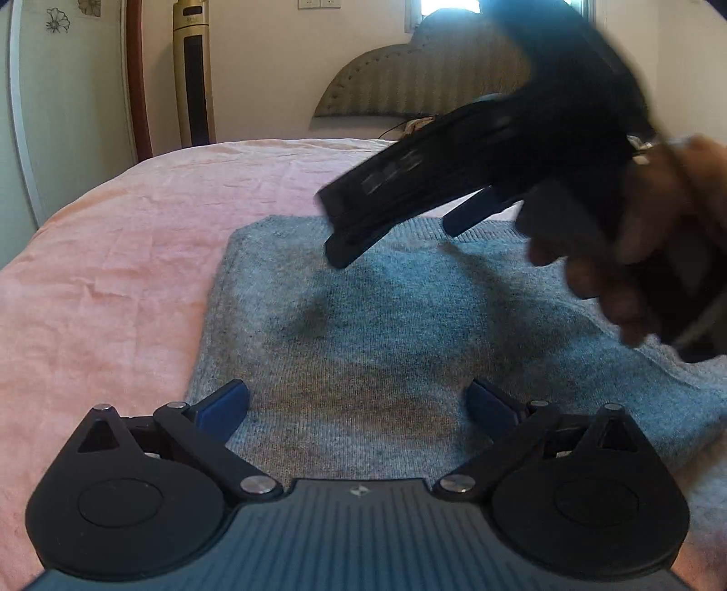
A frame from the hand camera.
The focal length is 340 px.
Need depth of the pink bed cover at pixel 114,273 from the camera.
9.0 inches
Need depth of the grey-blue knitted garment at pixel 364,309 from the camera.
7.1 inches
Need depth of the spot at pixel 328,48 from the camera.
41.5 inches
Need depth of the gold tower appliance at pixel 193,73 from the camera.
33.3 inches
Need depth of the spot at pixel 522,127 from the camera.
4.1 inches
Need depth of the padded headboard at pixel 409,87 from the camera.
46.5 inches
